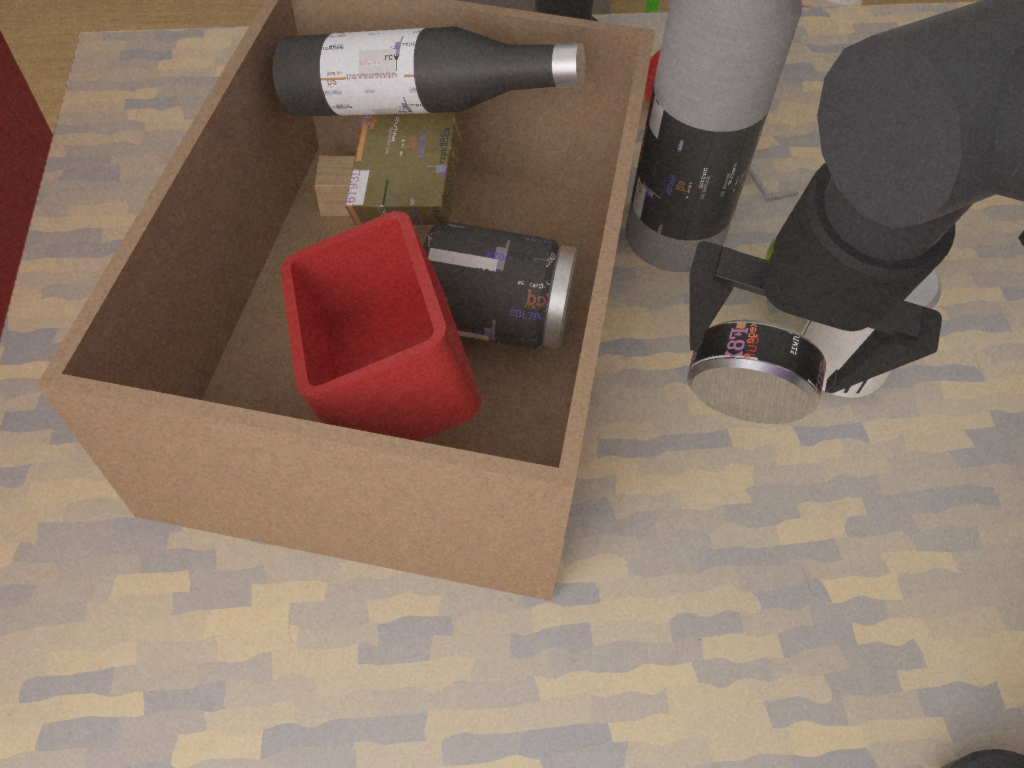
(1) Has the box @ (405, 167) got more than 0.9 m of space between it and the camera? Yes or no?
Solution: No
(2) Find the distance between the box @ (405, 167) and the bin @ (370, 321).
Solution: About 0.124 m
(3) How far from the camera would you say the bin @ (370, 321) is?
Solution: About 0.649 m
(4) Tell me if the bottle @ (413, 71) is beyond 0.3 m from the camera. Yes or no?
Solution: Yes
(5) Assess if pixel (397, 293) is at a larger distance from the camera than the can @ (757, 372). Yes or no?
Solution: Yes
